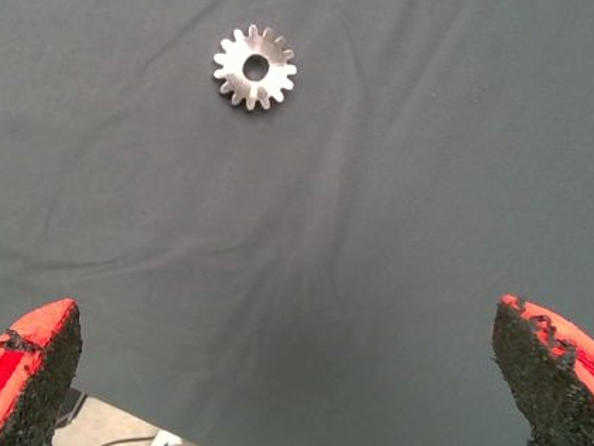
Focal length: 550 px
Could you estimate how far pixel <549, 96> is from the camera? around 395 millimetres
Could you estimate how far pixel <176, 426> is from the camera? around 389 millimetres
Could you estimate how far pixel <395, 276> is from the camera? around 399 millimetres
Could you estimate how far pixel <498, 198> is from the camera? around 403 millimetres
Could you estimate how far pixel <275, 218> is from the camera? around 371 millimetres
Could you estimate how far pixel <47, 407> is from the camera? around 84 millimetres
